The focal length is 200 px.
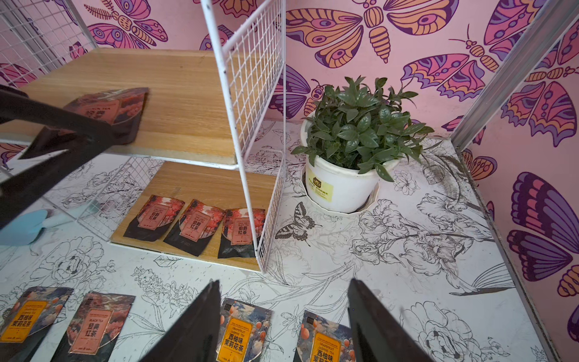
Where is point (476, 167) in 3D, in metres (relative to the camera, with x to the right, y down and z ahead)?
(0.452, -0.022, 0.478)

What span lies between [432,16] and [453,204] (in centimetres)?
35.3

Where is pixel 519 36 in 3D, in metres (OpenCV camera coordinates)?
(0.456, -0.254, 0.393)

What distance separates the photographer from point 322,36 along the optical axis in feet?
1.505

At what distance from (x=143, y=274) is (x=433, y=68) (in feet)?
2.310

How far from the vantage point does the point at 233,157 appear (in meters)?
0.161

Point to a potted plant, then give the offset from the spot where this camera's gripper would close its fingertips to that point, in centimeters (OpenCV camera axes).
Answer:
[360, 125], offset (9.6, -11.2, 16.4)

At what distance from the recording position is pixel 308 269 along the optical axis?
35.0cm

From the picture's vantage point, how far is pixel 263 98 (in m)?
0.207

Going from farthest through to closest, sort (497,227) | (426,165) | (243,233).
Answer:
(426,165) > (497,227) > (243,233)

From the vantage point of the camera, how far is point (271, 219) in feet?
1.255

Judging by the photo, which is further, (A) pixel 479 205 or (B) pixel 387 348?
(A) pixel 479 205

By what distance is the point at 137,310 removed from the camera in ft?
1.046

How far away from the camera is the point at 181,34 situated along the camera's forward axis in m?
0.510

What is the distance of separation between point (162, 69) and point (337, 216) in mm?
361

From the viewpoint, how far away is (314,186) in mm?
383

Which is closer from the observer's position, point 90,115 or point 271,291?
point 90,115

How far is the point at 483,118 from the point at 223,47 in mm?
606
